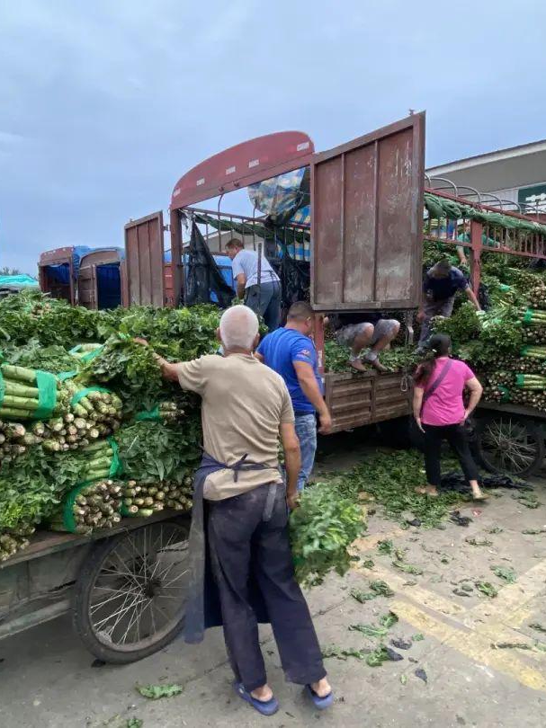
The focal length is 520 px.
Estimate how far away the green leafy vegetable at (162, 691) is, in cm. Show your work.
Opposite edges: (138, 693), (183, 689)
Actual size ≈ 24.9 cm
Apparent size = √((183 − 138)² + (693 − 689)²) = 45 px
Depth = focal length × actual size ÷ apparent size = 520 × 24.9 ÷ 45 = 287.7 cm
